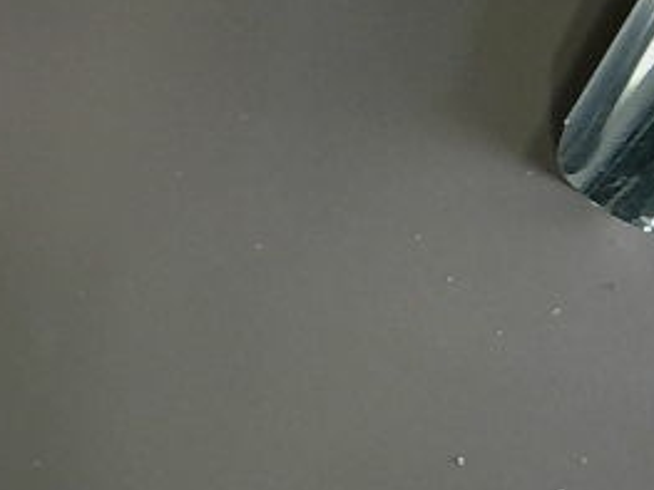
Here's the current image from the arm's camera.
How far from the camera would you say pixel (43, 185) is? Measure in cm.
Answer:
Estimated at 36.6cm.
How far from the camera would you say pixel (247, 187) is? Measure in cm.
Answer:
Estimated at 37.7cm.
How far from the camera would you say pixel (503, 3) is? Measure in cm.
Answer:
Estimated at 37.4cm.
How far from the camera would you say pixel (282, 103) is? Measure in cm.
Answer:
Estimated at 37.2cm.
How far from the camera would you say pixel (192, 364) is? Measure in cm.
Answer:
Estimated at 38.9cm.
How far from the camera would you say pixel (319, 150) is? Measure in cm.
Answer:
Estimated at 37.7cm.
